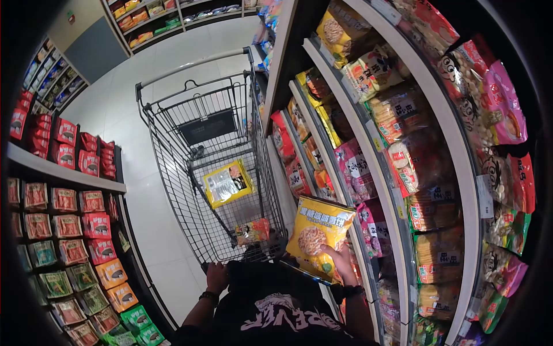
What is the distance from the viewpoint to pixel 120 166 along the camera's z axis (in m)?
1.156

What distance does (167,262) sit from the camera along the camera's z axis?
1.877 m

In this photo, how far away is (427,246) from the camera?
14.15 inches

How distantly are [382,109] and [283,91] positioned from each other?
576mm

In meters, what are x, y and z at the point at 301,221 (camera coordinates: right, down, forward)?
(0.072, 0.150, 0.529)

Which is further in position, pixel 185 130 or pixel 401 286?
pixel 185 130

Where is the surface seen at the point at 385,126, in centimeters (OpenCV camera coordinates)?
(29.2, -12.5, 40.5)

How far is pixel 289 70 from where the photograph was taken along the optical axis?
701mm

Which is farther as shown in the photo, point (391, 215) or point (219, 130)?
point (219, 130)

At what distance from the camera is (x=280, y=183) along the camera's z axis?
1.418 m

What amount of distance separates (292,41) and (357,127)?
1.326 feet

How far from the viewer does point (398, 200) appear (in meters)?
0.426

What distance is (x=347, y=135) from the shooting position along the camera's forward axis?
0.719 metres

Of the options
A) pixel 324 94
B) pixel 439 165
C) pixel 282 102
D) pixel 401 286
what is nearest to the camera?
pixel 439 165

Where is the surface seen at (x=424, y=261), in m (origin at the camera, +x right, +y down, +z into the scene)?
(0.463, 0.280, 0.357)

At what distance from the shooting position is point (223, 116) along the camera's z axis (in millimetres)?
755

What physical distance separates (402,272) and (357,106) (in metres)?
0.549

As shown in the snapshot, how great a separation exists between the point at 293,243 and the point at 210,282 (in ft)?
1.136

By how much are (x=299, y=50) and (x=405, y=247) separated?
2.618 ft

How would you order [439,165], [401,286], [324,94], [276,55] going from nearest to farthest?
[439,165] → [401,286] → [276,55] → [324,94]

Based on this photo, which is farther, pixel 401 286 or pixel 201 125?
pixel 201 125

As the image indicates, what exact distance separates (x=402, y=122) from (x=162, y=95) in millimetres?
1877

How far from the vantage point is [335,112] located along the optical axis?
721 mm
